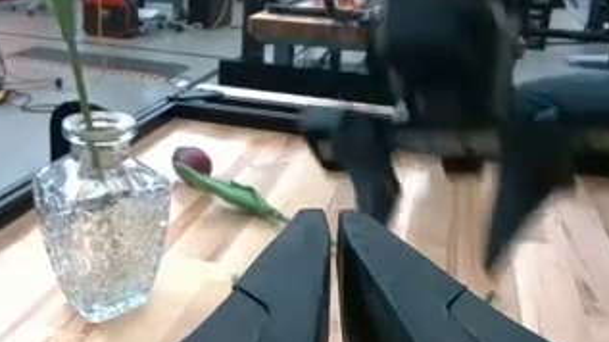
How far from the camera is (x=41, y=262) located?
1.524 ft

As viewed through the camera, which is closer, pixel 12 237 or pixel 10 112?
pixel 12 237

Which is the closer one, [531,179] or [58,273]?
[531,179]

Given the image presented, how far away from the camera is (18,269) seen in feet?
1.48

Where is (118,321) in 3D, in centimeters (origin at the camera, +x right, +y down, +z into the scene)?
(-12.2, 9.8, 40.6)

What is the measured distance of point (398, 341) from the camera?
71mm

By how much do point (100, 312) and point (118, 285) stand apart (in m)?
0.02

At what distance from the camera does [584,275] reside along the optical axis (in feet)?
1.66

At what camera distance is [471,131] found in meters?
0.34

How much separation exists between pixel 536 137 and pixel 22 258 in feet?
1.23

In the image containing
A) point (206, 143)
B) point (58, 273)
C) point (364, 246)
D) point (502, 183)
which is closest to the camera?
point (364, 246)

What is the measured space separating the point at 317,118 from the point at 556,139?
139mm

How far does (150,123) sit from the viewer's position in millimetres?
756

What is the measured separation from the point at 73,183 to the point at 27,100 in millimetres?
3696

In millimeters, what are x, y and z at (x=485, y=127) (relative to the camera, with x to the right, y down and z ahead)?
(98, -24, 342)

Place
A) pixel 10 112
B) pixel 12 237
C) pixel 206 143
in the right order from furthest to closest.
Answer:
pixel 10 112, pixel 206 143, pixel 12 237

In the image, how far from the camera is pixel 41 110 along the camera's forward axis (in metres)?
3.57

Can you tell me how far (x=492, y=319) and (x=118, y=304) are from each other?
14.71 inches

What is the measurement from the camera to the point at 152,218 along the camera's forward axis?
393 mm

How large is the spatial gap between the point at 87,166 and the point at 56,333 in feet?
0.36

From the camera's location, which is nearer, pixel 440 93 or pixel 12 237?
pixel 440 93

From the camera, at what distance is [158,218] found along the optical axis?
399 mm

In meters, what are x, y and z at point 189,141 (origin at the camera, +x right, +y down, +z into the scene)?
(-0.138, -0.036, 0.738)
